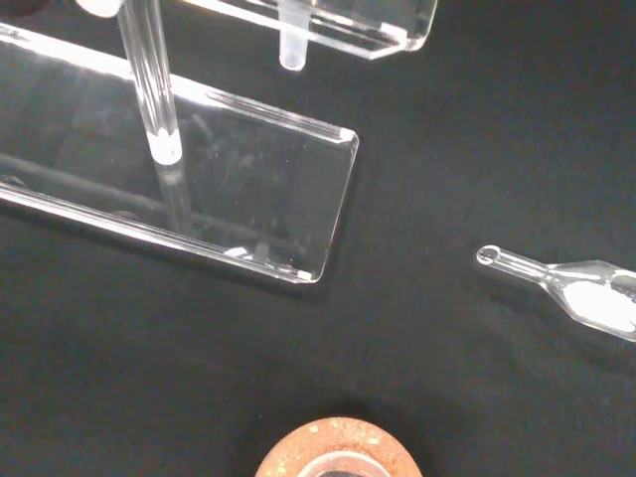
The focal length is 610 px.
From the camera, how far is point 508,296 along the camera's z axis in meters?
0.337

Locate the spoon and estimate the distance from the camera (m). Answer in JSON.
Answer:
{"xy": [571, 288], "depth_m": 0.333}

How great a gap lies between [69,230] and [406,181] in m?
0.186

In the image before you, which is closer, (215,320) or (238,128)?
(215,320)

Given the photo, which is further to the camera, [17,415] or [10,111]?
[10,111]

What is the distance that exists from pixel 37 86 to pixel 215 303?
0.158 metres

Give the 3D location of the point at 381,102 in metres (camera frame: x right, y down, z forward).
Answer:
(0.037, -0.083, 0.369)

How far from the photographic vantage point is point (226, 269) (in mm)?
318

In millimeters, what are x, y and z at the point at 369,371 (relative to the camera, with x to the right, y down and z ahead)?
(25, 68, 311)

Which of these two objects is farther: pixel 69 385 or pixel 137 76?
pixel 69 385

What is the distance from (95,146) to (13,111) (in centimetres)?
4.8

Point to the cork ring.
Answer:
(339,452)

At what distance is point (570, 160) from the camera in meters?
0.375

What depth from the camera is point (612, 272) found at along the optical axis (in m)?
0.323

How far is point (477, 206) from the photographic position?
354 millimetres

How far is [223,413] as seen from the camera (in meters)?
0.293

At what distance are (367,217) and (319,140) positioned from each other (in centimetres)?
5.4

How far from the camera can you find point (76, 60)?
1.140ft

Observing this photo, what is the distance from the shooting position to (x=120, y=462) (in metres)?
0.279
